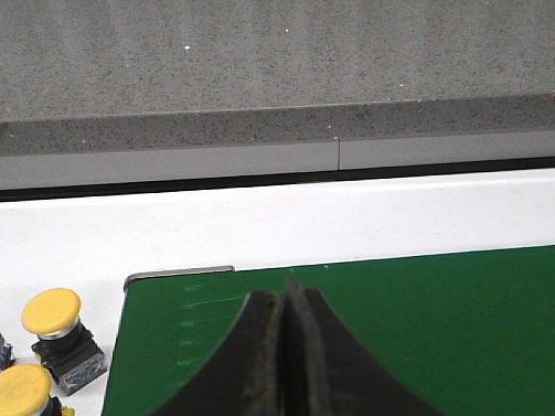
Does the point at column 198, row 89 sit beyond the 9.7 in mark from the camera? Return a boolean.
true
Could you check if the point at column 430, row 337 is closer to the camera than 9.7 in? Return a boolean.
false
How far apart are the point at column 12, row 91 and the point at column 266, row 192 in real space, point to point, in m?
0.285 m
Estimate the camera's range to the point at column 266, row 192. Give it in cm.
57.9 cm
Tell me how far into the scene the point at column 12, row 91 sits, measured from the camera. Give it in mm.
570 mm
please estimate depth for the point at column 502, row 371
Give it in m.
0.327 m
